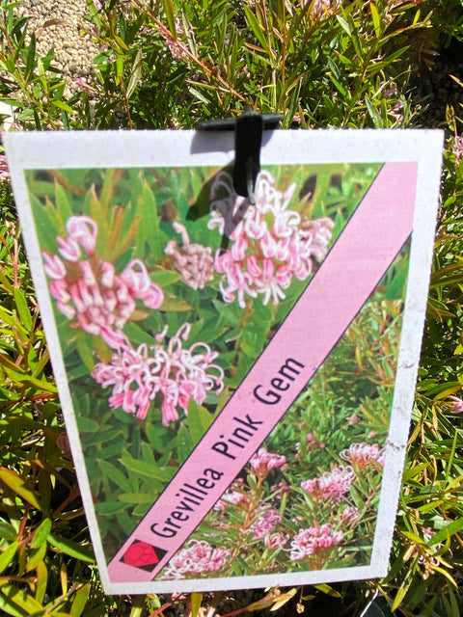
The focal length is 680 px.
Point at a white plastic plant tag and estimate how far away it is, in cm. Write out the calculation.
Location: (232, 346)
Opposite edges: (205, 134), (263, 585)
Size in pixels = √((263 - 205)² + (585 - 134)²) = 455 px
Real size ≈ 12.5 cm
Depth = focal length · real size / size in pixels = 680 · 12.5 / 455 = 18.7 cm
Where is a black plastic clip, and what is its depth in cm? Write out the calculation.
Location: (245, 146)
Opposite edges: (246, 107), (251, 203)
Size in pixels = √((251 - 246)² + (203 - 107)²) = 96 px
Real size ≈ 2.4 cm
Depth = focal length · real size / size in pixels = 680 · 2.4 / 96 = 17.0 cm
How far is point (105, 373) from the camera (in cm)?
18.7
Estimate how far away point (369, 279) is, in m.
0.18
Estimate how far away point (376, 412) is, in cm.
20.3
